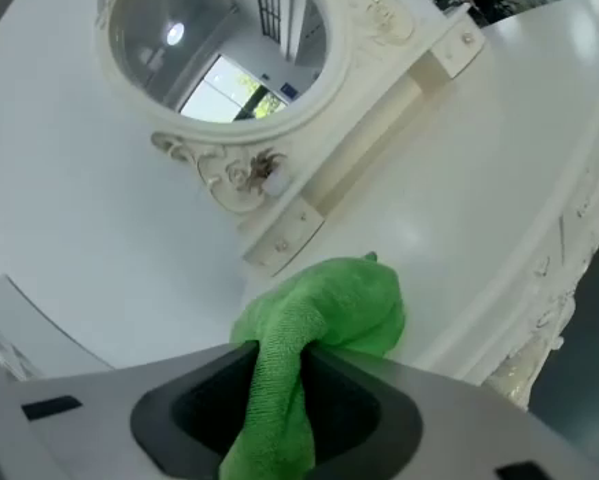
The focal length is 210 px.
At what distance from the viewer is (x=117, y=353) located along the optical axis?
0.730 metres

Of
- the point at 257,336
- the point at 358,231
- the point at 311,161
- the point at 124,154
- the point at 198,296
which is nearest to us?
the point at 257,336

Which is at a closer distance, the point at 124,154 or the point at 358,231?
the point at 358,231

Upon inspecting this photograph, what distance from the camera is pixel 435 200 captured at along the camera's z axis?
0.216 m

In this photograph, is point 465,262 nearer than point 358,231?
Yes

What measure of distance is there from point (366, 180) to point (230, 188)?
0.303 m

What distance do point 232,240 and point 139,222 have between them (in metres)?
0.291

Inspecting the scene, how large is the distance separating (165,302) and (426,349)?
2.481ft

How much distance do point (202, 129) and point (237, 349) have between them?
462mm

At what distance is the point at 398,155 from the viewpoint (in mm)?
334

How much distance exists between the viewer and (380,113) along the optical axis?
1.317ft

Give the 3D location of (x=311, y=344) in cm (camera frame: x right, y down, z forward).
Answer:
(0.7, 5.3, 9.9)

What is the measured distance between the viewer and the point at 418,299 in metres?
0.168

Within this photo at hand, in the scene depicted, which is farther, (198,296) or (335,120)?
(198,296)

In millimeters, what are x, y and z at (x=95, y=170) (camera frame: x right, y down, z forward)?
(-593, -204, 423)

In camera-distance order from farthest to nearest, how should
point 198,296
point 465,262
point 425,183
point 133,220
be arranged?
point 198,296 > point 133,220 > point 425,183 > point 465,262

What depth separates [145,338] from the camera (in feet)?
2.258

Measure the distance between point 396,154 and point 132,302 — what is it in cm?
92.1

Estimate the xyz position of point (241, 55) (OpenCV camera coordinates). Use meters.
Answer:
(-0.631, -2.174, 1.880)

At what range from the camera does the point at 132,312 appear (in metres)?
0.629

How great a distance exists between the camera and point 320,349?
0.096 meters

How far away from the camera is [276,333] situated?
0.316ft

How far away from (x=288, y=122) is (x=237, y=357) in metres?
0.446
